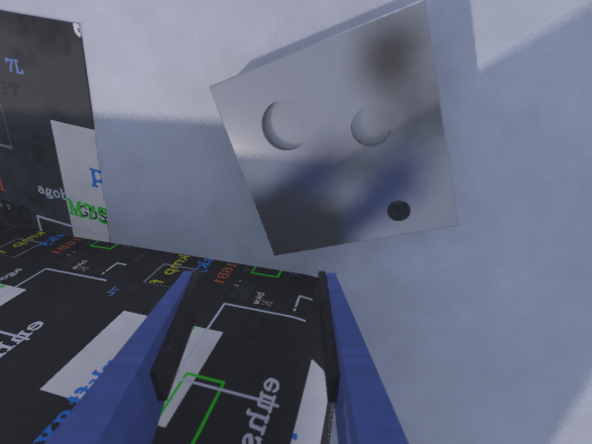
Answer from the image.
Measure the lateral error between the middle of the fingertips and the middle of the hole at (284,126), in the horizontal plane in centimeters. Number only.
4.9
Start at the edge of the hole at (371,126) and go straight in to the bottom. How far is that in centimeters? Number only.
0.4
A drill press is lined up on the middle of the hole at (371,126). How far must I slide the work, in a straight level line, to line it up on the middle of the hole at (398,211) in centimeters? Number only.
3.2
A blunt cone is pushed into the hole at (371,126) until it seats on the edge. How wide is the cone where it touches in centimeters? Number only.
1.3
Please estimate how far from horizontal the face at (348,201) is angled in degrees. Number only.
0
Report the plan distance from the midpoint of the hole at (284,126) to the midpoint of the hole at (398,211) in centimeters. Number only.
5.1
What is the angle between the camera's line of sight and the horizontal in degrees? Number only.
61
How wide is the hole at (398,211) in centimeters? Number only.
0.8
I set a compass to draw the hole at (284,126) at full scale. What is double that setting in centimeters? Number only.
1.7
